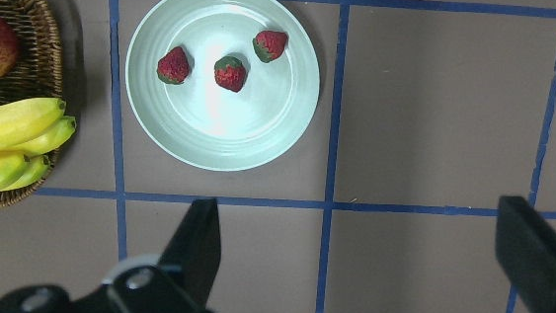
Check whether the plate at (213,127) sits less than 15 centimeters away from the jaw tips. Yes or no? -> no
